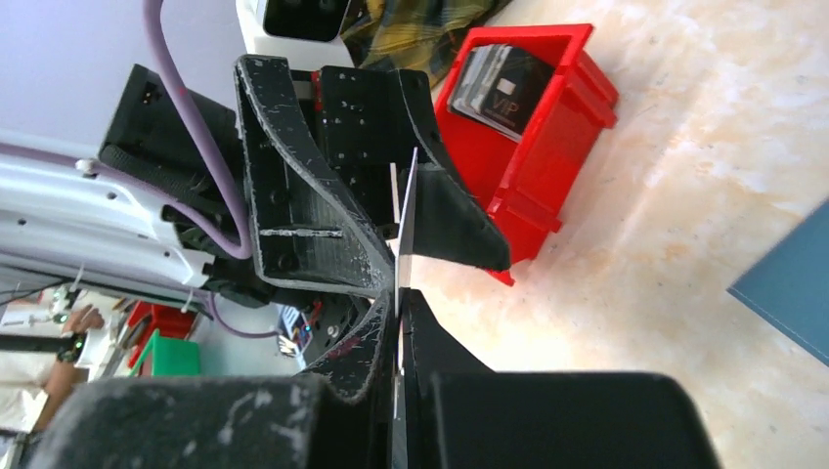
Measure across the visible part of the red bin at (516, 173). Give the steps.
True size ~ 13.0 cm
Edges: (444, 87), (583, 161)
Size in the image = sqrt((583 - 444)**2 + (161 - 87)**2) = 157 px
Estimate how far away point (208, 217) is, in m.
0.30
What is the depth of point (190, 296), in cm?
76.7
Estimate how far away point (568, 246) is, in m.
0.32
